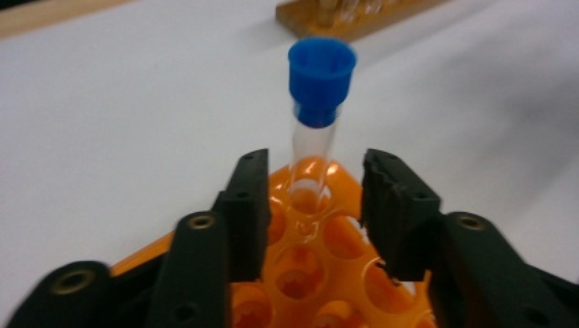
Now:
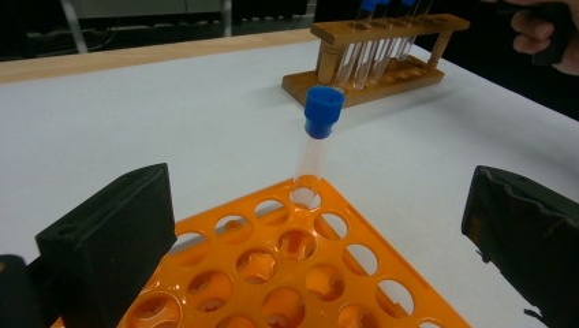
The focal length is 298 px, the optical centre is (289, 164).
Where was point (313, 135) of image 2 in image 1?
[307, 124]
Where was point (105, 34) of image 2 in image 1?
out of view
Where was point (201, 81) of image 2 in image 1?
[176, 25]
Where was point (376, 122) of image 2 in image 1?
[398, 55]
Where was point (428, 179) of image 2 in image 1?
[467, 128]
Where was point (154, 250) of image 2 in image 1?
on the gripper
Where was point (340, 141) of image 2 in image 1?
[354, 87]
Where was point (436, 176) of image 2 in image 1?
[477, 123]
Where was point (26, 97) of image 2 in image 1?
out of view
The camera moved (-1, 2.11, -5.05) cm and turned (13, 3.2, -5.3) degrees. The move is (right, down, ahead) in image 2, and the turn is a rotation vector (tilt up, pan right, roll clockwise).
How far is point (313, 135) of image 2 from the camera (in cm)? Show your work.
Same point in image 1: (307, 124)
Lens distortion: small
Without the rotation = (307, 124) rotated by (-13, -3.2, 5.3) degrees = (291, 193)
Shift in y = 193 − 135 = 58 px
Pixels from centre = 193 − 164 = 29 px
Depth = (focal length × move down − pixels from centre × move ahead) / shift = (298 × 2.11 − 29 × (-5.05)) / 58 = (628.78 − (-146.45)) / 58 = 775.23 / 58 = 13.4 cm
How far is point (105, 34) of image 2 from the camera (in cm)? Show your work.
Same point in image 1: out of view, so can't triangulate
Depth ≈ 178.1 cm
